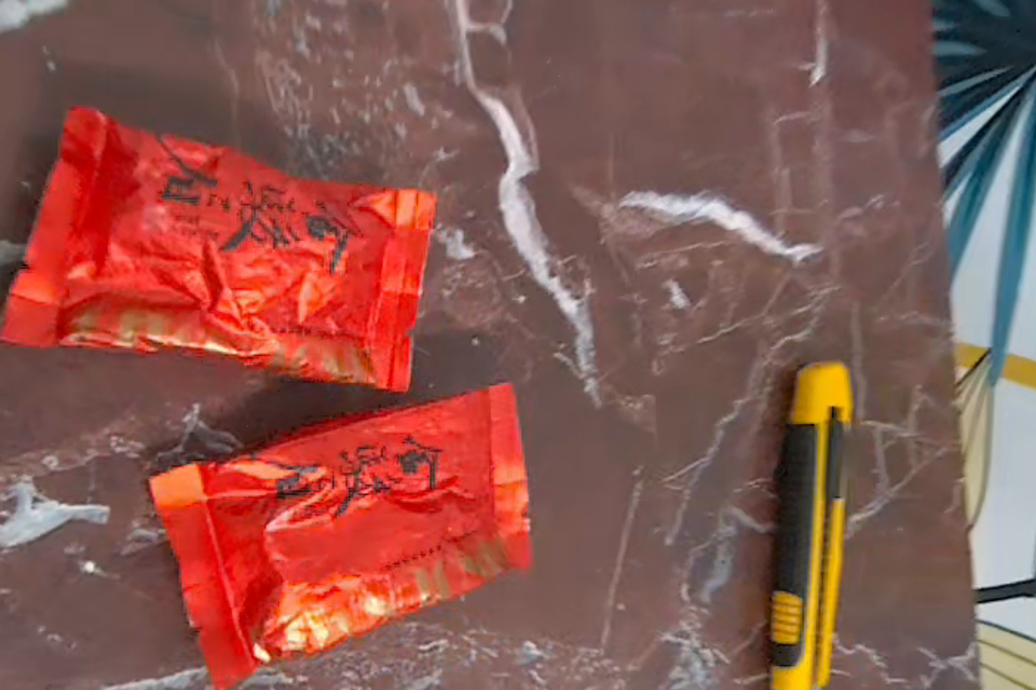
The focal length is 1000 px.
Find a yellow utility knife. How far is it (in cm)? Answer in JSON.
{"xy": [823, 408], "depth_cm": 44.0}
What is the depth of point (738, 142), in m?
0.437
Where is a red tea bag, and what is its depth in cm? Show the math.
Position in the image: (192, 247)
Edges: (36, 223), (421, 283)
Span in pixels = √((421 - 36)² + (283 - 223)²) = 390 px
Real span ≈ 9.5 cm
Distance = focal length · real span / span in pixels = 1000 · 9.5 / 390 = 24.4 cm
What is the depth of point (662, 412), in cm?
39.4
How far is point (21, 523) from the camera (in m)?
0.239
